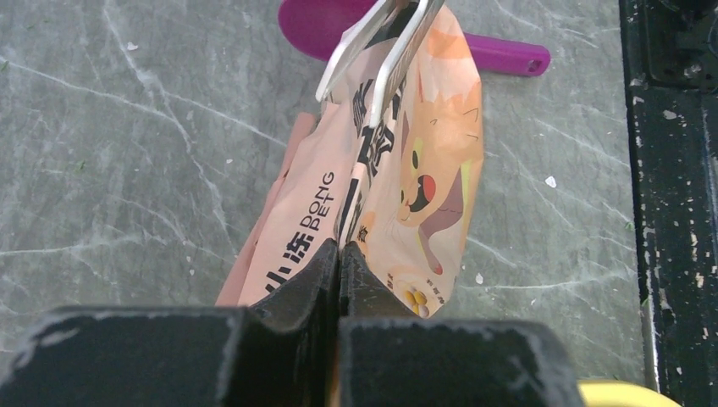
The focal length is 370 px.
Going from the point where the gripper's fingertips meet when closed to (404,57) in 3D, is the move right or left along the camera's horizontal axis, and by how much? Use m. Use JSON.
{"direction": "right", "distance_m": 0.025}

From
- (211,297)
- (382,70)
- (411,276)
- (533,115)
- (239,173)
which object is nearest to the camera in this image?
(382,70)

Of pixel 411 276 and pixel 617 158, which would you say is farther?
pixel 617 158

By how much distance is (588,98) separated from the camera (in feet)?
1.090

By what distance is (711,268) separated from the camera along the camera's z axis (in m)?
0.302

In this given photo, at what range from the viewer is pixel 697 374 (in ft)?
0.933

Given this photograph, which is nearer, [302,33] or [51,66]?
[302,33]

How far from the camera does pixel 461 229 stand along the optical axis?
9.44 inches

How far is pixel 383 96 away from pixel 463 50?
0.098 m

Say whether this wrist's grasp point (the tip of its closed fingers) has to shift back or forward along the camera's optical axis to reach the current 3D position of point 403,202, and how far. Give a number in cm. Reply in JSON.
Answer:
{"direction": "forward", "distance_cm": 5.2}

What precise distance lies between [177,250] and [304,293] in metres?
0.236

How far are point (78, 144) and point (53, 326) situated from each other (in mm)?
343

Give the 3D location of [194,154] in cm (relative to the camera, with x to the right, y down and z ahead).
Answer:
(-13.7, -4.3, 30.4)

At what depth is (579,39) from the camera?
345 mm

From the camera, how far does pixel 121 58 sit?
0.319 meters

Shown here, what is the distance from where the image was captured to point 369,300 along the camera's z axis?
0.284 feet

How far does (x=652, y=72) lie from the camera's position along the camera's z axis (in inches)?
13.00

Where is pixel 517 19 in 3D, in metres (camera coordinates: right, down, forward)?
(0.153, -0.178, 0.347)

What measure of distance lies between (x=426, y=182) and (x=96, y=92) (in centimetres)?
29.3

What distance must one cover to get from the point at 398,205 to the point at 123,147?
24.8 cm

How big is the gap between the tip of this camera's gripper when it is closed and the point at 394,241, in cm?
4.6

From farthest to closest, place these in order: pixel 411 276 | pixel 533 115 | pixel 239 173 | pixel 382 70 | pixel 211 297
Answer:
pixel 533 115 > pixel 239 173 > pixel 211 297 > pixel 411 276 > pixel 382 70

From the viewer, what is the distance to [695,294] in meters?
0.297

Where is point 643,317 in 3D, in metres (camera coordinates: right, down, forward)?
(0.232, 0.090, 0.293)

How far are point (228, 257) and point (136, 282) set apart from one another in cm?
7.2

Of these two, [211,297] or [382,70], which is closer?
[382,70]

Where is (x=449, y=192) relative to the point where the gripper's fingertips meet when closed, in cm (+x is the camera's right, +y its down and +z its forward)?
(6.4, -2.6, 8.3)
